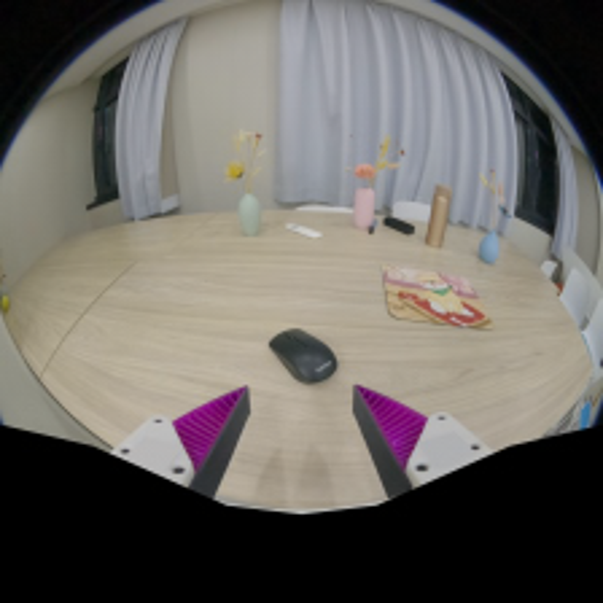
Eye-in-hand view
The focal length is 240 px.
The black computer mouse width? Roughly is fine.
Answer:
I'd estimate 6 cm.
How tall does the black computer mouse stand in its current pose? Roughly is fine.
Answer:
I'd say 3 cm.
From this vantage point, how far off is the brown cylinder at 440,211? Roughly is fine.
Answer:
Estimated at 62 cm.
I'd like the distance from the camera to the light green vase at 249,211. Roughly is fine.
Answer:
Somewhere near 66 cm.
